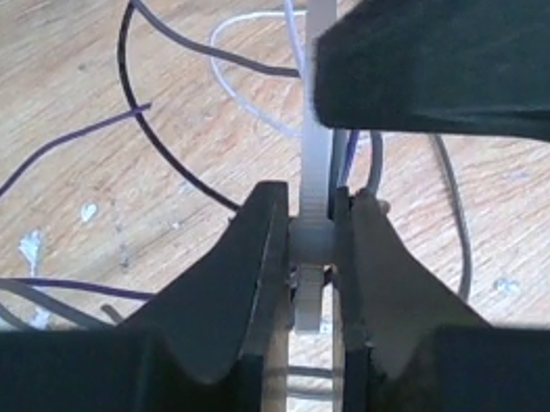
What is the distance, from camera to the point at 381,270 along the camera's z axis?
0.329 ft

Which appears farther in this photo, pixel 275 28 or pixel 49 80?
pixel 275 28

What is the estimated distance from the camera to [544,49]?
10.0cm

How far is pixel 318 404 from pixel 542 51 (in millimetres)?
263

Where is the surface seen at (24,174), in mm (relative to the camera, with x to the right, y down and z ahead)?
(-94, -12, 311)

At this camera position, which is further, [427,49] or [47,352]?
[427,49]

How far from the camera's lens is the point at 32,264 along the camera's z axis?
31.2cm

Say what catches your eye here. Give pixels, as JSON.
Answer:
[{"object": "wires", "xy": [122, 51]}]

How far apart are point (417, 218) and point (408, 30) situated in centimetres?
26.4

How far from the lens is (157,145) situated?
0.33 metres

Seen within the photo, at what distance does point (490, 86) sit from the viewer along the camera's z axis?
0.10 metres

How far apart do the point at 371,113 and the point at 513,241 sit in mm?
279

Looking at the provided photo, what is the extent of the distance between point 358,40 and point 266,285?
3.3cm

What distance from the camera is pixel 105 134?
1.050 feet

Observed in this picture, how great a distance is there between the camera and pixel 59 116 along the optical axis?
1.034ft

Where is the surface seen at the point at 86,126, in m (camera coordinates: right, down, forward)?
(-0.072, -0.031, 0.318)

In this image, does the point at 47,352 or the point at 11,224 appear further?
the point at 11,224

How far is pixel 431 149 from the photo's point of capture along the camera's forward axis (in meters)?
0.36
